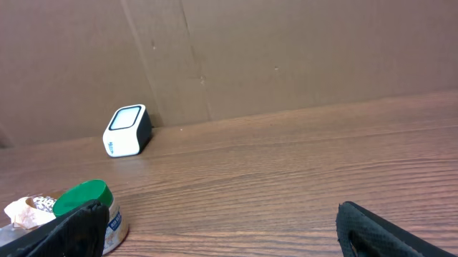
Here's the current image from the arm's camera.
[request] Determine whether the white barcode scanner is wider than 6 centimeters. True or false?
[reply] True
